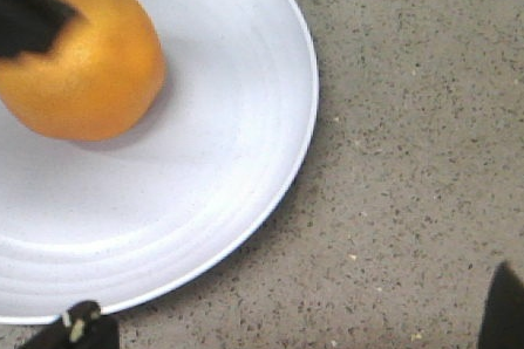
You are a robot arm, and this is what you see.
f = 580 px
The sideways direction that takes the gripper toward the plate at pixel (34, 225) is left.
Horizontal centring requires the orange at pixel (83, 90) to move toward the right.
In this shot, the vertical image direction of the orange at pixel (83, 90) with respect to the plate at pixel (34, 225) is up.
